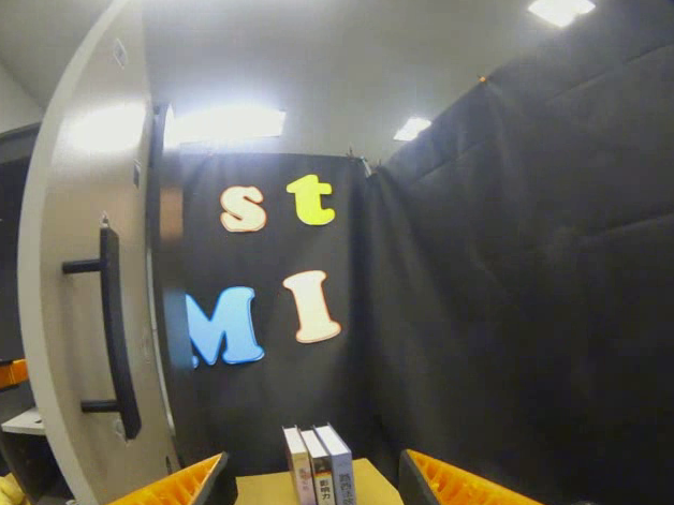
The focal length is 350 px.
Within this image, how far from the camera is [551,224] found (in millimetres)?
672

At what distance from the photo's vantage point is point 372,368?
1159 mm

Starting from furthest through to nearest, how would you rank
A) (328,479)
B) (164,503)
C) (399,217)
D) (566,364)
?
1. (399,217)
2. (566,364)
3. (328,479)
4. (164,503)

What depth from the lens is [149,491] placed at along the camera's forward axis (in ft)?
0.27

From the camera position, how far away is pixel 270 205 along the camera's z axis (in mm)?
1411

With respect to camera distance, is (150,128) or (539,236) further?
(539,236)

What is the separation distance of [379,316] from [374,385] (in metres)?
0.28

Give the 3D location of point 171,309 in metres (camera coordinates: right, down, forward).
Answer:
(-0.252, 0.092, 0.475)

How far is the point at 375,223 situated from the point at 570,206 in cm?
85.6

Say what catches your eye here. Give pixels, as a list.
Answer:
- door (77, 264)

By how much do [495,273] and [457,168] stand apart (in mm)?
404

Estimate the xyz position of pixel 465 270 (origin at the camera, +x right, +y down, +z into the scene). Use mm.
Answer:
(363, 49, 928)

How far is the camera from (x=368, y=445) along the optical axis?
1037 millimetres

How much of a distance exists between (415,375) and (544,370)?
480mm

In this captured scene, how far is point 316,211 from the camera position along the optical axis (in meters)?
1.45

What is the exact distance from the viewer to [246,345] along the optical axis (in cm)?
108.9

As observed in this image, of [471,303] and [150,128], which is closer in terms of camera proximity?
[150,128]

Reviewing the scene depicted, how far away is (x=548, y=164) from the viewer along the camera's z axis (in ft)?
2.24
